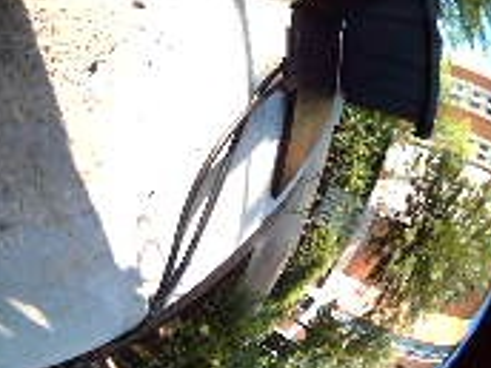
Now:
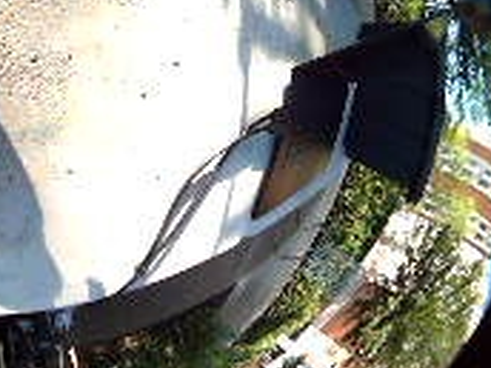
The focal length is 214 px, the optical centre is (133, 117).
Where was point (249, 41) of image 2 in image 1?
out of view
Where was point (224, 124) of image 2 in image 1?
[229, 89]
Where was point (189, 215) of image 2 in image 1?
[205, 219]
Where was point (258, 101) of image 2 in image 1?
[262, 50]
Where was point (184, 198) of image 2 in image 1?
[195, 203]
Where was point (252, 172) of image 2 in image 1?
[268, 145]
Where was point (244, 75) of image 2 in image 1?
[241, 17]
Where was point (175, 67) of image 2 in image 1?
[142, 10]
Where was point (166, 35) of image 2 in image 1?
out of view
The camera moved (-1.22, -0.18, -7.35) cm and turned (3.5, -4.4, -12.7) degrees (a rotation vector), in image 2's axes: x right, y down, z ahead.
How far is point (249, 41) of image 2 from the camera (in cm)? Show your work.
Same point in image 1: out of view, so can't triangulate
Depth ≈ 20.7 cm
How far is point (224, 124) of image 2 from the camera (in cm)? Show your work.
Same point in image 1: (229, 89)
Lens distortion: small
With the camera's turn undone = (229, 89) rotated by (-3.5, 4.4, 12.7) degrees = (252, 126)
Parallax in x = 252 − 224 = 28 px
Pixels from centre = 252 − 133 = 119 px
Depth = (focal length × move right − pixels from centre × move ahead) / parallax = (214 × (-1.22) − 119 × (-7.35)) / 28 = (-261.08 − (-874.65)) / 28 = 613.57 / 28 = 21.9 cm
